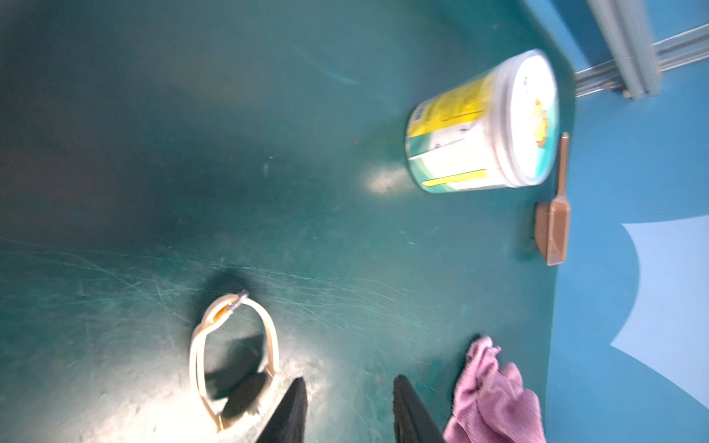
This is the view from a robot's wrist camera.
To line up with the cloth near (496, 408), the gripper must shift right.
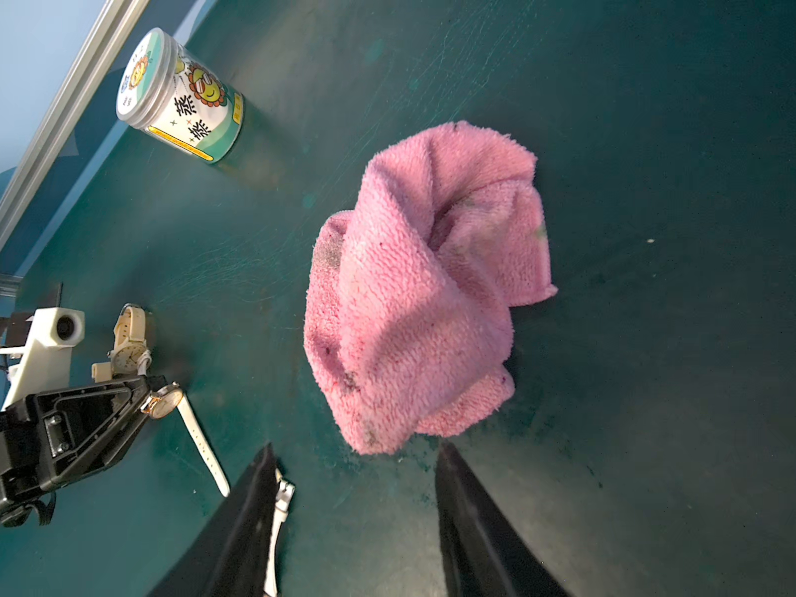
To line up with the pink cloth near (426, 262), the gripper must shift right.
